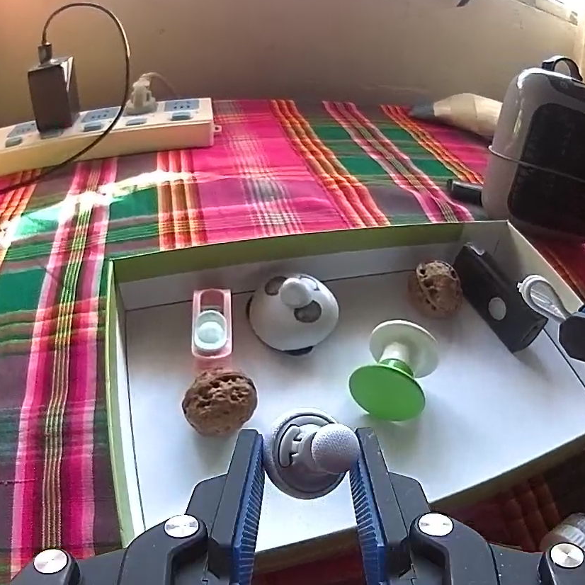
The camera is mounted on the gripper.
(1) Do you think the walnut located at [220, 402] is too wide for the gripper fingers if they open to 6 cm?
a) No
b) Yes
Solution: a) No
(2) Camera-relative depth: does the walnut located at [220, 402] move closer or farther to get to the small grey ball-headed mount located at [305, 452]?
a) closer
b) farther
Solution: a) closer
